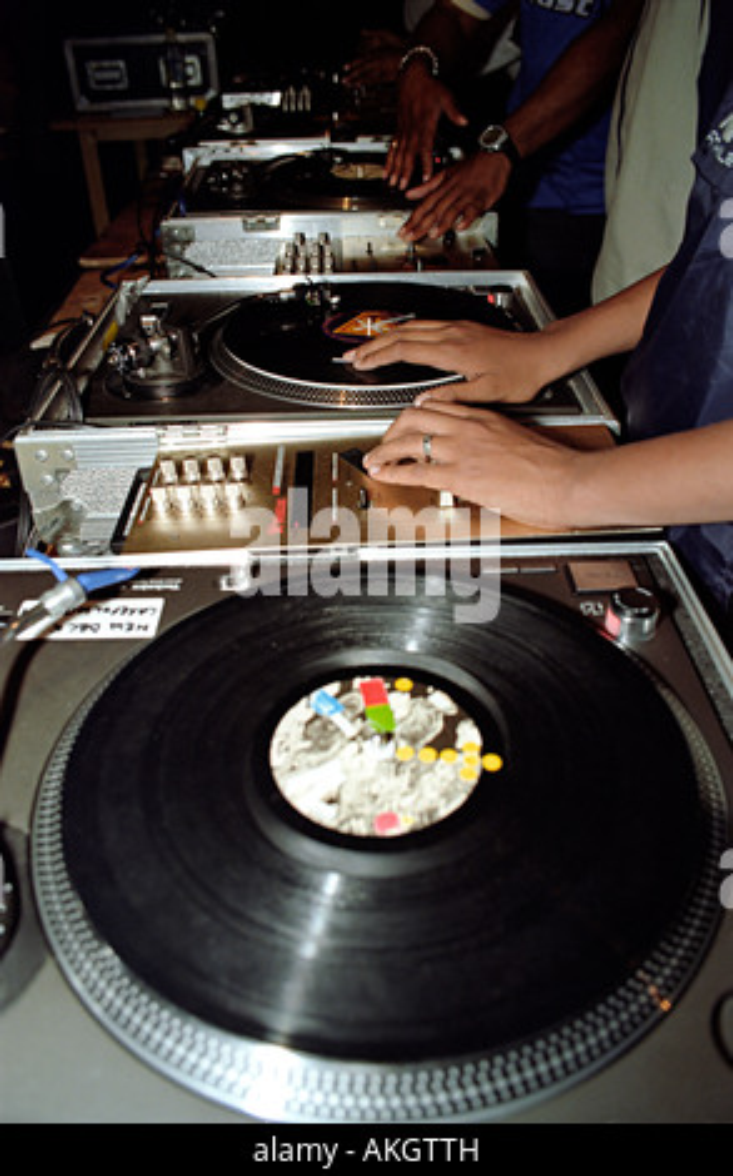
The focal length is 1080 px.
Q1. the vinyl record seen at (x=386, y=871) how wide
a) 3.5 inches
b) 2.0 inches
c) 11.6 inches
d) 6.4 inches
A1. c) 11.6 inches

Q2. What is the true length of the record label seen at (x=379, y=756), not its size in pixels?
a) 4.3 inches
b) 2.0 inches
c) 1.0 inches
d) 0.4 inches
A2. a) 4.3 inches

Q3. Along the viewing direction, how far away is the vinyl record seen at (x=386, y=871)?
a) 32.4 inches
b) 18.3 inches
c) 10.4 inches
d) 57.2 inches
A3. b) 18.3 inches

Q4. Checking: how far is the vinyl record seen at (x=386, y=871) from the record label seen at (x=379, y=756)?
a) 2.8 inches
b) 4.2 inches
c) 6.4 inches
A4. a) 2.8 inches

